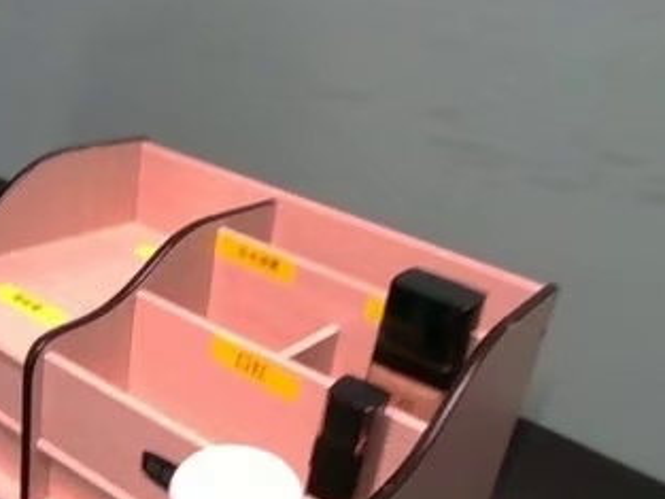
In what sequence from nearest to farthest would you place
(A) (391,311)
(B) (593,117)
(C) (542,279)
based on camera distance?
(A) (391,311) → (B) (593,117) → (C) (542,279)

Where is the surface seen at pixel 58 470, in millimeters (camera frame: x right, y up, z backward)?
(-129, -104, -378)

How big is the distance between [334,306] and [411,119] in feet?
0.703

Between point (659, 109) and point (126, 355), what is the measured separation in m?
0.332

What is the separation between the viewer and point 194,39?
2.202 feet

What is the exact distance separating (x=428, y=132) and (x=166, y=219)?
0.186 m

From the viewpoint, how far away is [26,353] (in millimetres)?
371

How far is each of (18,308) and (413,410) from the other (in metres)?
0.201

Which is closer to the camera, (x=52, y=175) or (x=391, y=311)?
(x=391, y=311)

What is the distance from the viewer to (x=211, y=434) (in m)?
0.391

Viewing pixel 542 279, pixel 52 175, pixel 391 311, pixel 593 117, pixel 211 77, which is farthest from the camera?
pixel 211 77

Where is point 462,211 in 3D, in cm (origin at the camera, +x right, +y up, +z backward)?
(8.7, 2.5, -57.8)

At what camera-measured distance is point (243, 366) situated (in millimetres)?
372

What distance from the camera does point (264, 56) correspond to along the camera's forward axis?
64.0 centimetres

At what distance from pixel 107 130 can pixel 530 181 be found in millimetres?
385

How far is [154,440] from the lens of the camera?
331 millimetres

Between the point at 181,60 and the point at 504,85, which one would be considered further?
the point at 181,60

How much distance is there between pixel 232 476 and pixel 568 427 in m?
0.404

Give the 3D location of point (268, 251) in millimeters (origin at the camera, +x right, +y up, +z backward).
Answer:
(-33, -2, -428)

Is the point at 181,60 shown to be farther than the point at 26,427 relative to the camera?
Yes

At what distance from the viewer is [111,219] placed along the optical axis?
52.8 centimetres

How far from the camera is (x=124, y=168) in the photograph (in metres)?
0.524

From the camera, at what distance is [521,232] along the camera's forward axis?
0.559 metres
